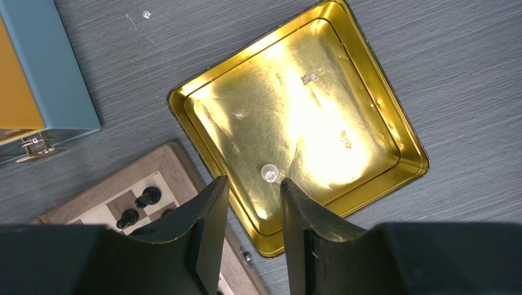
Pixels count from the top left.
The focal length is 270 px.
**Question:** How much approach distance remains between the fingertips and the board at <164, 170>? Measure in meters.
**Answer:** 0.068

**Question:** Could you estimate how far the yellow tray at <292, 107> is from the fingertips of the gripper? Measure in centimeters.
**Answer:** 14.1

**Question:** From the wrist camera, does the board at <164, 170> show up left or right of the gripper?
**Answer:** left

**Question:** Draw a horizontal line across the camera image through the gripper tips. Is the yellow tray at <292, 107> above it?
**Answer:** yes

